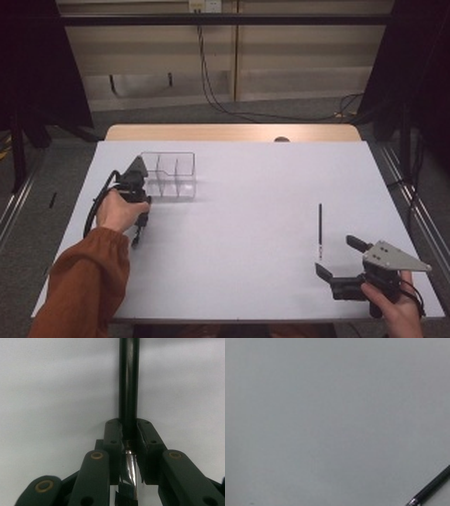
### For my depth test, please say which of the point at (398, 482) and the point at (353, 371) is the farther object. Tell me briefly.
That would be the point at (353, 371).

### I need to know: is the point at (249, 498) nearer the camera than the point at (449, 402) is?
yes

### distance from camera to the point at (428, 376)? Tell me briefly.
Approximately 11.2 inches.

### depth of the point at (385, 455)
Tell me briefly.
The point at (385, 455) sits about 8.2 inches away.

### How far is the point at (428, 376) away from the point at (353, 371)? Tell me briefly.
About 2.7 inches.

### I want to know how far the point at (249, 498) is from the point at (425, 460). Tell me briefly.
About 4.5 inches.

### At what distance from the camera does the point at (425, 460) appear? Tell me briefly.
I'd say 8.1 inches.

